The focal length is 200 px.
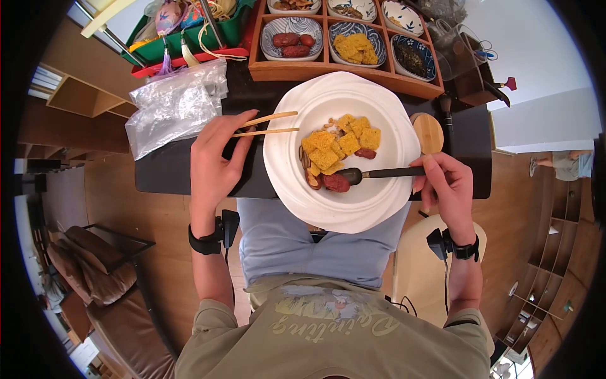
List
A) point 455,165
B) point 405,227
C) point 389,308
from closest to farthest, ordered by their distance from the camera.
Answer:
point 455,165 → point 389,308 → point 405,227

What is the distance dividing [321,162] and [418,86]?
210 millimetres

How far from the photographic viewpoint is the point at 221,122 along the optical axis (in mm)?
212

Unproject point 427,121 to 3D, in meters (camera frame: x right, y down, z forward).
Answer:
(0.202, -0.109, 0.284)

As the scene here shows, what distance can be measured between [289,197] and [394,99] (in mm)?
203

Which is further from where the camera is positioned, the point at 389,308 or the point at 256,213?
the point at 256,213

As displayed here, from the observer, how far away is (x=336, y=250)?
442mm

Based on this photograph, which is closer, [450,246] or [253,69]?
[253,69]

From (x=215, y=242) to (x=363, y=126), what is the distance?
287 mm

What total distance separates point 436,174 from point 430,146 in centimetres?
10.3

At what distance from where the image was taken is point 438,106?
311mm

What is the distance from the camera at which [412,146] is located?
0.839 ft

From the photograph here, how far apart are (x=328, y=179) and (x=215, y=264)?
246 mm

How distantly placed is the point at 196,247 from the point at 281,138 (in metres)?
0.21

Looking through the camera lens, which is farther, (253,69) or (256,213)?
(256,213)

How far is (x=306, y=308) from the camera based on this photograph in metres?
0.28

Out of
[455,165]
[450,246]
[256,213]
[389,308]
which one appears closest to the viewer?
[455,165]

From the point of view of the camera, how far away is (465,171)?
202mm

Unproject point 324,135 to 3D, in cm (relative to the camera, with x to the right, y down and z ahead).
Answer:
(1.8, -6.6, 25.9)

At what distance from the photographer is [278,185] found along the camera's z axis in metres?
0.24

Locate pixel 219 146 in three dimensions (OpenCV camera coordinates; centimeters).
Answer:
(-10.8, -4.4, 20.7)

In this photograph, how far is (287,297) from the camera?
31.2cm

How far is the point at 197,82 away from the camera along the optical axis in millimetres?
219
